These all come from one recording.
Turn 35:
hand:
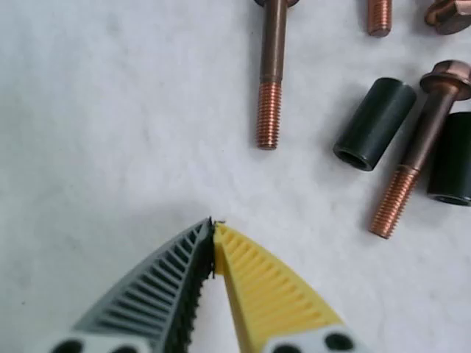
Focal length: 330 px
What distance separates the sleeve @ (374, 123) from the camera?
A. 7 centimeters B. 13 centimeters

B

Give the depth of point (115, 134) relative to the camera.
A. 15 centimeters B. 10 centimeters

A

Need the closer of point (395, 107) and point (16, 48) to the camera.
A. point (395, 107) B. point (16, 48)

A

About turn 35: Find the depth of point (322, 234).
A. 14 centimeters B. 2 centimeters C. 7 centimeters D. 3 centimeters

A

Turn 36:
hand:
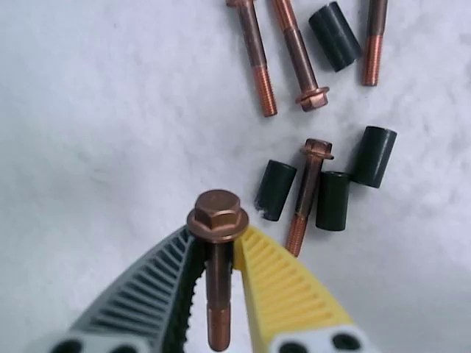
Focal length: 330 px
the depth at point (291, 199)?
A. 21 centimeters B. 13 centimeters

A

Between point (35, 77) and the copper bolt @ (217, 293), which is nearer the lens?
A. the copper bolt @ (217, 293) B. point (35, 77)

A

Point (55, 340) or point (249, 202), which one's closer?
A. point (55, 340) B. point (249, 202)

A

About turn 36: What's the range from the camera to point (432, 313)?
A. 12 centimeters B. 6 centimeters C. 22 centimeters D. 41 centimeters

C

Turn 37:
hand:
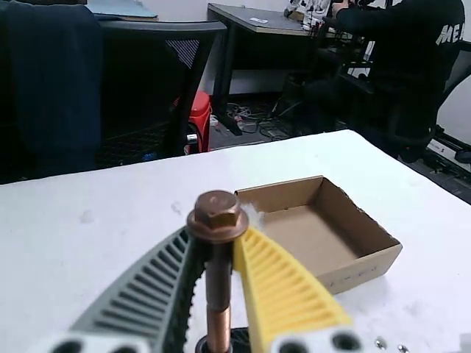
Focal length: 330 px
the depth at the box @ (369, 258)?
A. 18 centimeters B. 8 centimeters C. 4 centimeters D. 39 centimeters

D

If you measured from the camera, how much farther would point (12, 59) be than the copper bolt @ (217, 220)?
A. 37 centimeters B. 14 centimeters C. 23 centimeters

A

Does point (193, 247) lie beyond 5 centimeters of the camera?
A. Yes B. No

A

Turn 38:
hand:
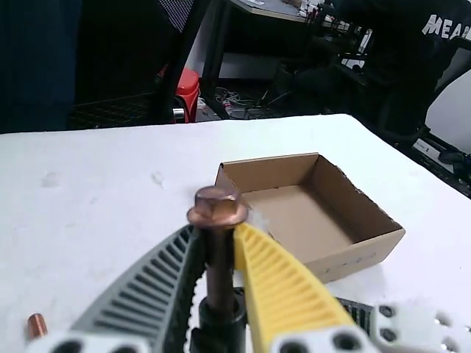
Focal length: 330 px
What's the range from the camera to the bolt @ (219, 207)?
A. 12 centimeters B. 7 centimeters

A

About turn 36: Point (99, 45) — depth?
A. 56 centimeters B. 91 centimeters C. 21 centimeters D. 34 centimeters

C

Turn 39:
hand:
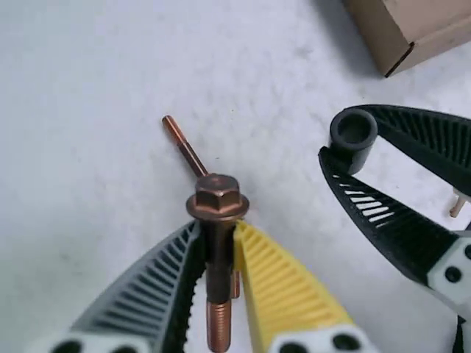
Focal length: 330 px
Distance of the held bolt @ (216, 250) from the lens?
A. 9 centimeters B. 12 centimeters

B

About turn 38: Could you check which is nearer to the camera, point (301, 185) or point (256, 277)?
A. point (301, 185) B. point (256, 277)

B

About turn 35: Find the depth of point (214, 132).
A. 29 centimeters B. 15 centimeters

B

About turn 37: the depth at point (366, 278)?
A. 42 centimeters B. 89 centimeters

A

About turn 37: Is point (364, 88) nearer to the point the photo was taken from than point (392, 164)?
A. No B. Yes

A

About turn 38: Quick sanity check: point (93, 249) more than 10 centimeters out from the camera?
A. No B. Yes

B

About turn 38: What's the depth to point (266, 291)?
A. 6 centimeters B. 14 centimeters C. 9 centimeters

C

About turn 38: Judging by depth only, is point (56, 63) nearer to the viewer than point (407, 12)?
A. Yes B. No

A

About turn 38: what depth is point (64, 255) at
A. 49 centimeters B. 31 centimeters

B

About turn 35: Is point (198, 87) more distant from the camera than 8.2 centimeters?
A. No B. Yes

B

